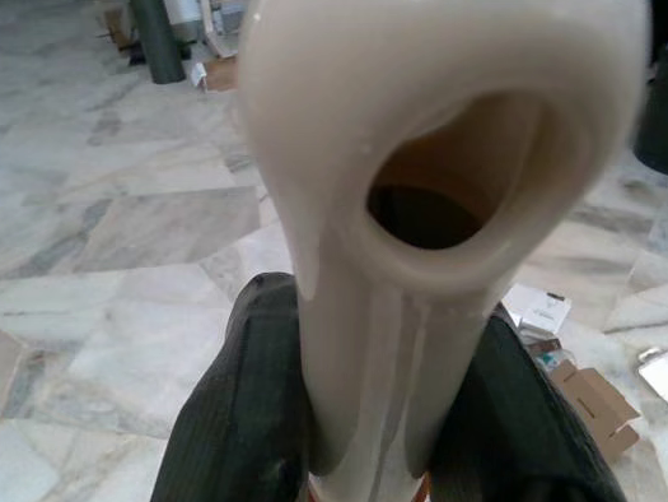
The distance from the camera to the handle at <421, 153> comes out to 0.082 m.
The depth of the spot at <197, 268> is 1.166 m.
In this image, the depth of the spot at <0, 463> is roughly 0.841 m.
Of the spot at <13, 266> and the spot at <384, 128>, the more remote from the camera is the spot at <13, 266>.
